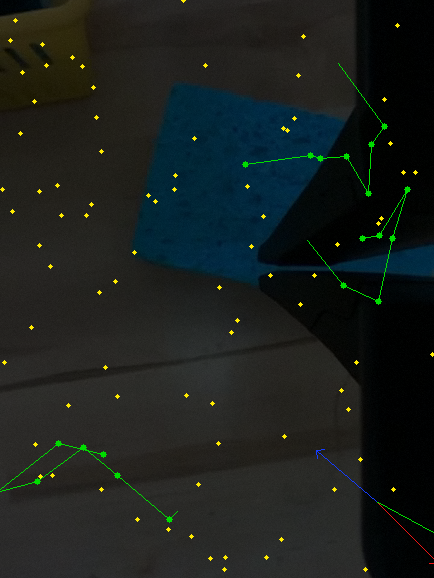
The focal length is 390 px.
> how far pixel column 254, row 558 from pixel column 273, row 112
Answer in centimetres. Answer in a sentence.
The straight-line distance between pixel column 254, row 558 and pixel column 273, row 112 is 16.8 cm.
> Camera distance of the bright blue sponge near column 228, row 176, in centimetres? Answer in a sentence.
The bright blue sponge near column 228, row 176 appears at a camera distance of 13.5 cm.
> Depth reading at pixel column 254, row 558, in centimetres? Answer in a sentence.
The range from the camera to pixel column 254, row 558 is 15.1 cm.
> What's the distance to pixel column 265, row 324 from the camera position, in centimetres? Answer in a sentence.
In this image, the depth of pixel column 265, row 324 is roughly 15.2 cm.
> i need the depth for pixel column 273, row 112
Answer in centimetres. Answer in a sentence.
From the viewpoint of this photo, pixel column 273, row 112 is 13.6 cm away.
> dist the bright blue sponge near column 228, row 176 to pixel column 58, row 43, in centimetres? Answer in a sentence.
A string stretched from the bright blue sponge near column 228, row 176 to pixel column 58, row 43 would measure 6.2 cm.
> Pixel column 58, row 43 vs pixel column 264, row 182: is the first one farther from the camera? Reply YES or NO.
NO.
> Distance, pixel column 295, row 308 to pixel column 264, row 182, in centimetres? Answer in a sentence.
Pixel column 264, row 182 lies at a distance from pixel column 295, row 308 of about 6.7 cm.
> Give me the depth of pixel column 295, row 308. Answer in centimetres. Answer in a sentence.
From the viewpoint of this photo, pixel column 295, row 308 is 8.1 cm away.
